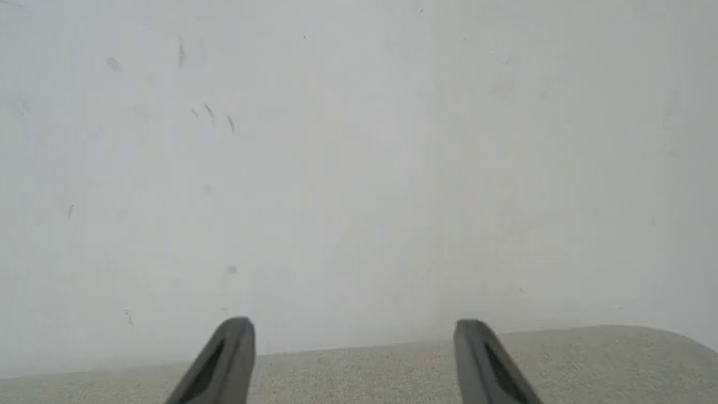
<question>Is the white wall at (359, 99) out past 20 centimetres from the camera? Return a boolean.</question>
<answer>true</answer>
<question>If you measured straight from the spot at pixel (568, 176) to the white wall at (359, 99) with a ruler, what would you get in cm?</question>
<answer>21.8</answer>
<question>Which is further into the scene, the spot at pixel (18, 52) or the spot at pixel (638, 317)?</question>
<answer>spot at pixel (638, 317)</answer>
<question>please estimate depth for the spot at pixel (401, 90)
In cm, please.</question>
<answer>49.2</answer>
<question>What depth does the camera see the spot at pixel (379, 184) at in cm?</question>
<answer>51.4</answer>
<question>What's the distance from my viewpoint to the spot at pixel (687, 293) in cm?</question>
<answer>55.7</answer>
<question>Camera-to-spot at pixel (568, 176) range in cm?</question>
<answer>52.0</answer>
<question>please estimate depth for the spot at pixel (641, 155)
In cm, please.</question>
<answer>51.7</answer>
